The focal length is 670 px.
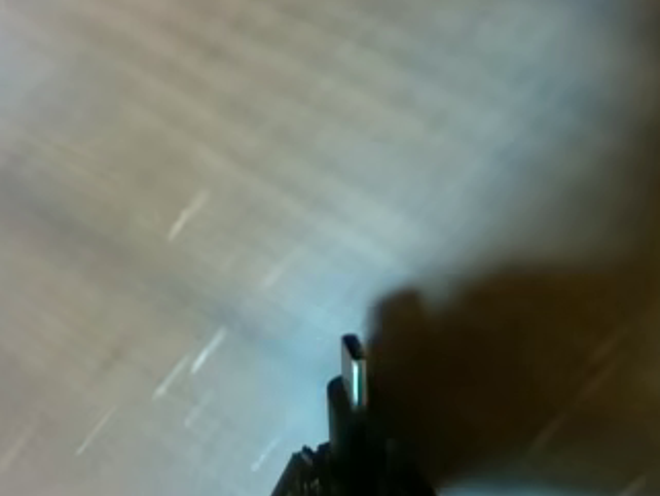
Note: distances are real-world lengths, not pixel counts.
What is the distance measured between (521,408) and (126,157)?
68 mm

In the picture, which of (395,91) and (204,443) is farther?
(204,443)

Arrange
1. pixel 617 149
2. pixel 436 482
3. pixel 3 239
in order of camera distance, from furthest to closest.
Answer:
pixel 3 239
pixel 436 482
pixel 617 149

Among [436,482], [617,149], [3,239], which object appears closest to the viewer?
[617,149]

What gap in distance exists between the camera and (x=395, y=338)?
93 millimetres

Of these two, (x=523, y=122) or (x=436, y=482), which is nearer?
(x=523, y=122)

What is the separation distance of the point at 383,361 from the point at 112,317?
5.0cm

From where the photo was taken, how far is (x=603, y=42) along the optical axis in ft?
0.226

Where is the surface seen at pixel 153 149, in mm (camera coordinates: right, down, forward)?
(-26, -15, 100)

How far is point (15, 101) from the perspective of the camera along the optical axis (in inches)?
4.29

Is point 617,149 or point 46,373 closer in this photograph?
point 617,149

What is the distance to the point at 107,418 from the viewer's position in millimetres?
128

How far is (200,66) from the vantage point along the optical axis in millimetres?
92

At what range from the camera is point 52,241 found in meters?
0.117

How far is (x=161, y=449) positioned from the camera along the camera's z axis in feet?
0.407

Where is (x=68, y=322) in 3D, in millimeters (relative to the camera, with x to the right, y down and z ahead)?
(-46, 13, 122)

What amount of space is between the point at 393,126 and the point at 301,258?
24mm

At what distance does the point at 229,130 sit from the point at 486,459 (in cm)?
5.9

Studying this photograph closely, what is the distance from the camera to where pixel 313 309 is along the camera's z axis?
9.8cm

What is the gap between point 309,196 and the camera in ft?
0.300

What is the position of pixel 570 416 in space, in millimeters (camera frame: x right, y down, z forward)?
(32, 22, 86)

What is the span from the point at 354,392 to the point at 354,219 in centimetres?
2.6
